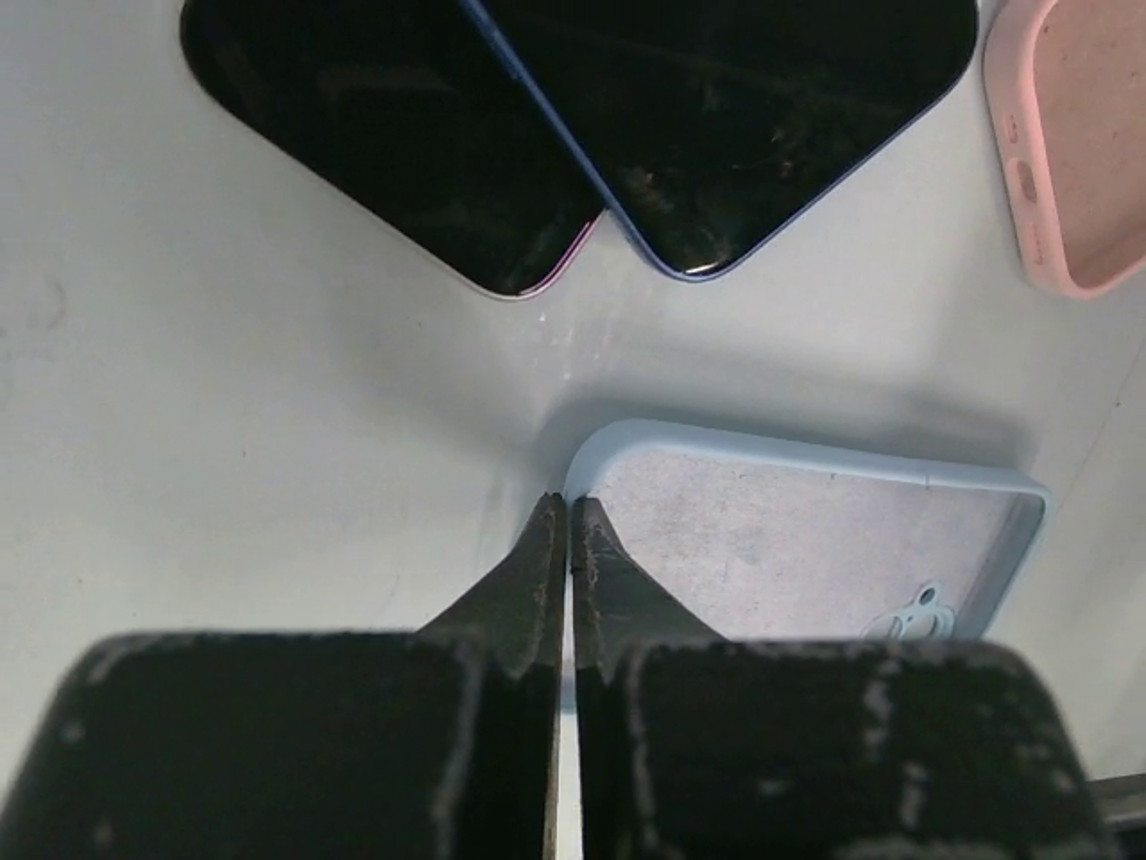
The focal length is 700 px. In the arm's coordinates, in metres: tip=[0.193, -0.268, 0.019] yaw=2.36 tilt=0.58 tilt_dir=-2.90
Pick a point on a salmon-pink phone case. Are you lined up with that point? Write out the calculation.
Salmon-pink phone case: pixel (1064, 61)
Where the gripper would land: (555, 496)
Offset right in the image ≈ 0.121 m
Offset up in the image ≈ 0.091 m
Image right, in the arm's axes = (cos(yaw), sin(yaw)) = (cos(2.36), sin(2.36)) = (-0.710, 0.704)
Image up, in the arm's axes = (-sin(yaw), cos(yaw)) = (-0.704, -0.710)
Move = offset right · image right + offset up · image up = 0.121 · (-0.710, 0.704) + 0.091 · (-0.704, -0.710) = (-0.150, 0.021) m
Goal = tip + move = (0.193, -0.268) + (-0.150, 0.021) = (0.043, -0.247) m
Length of the move = √((-0.150)² + 0.021²) = 0.151 m
Lined up (within 0.02 m)? 0.151 ≥ 0.02, so no
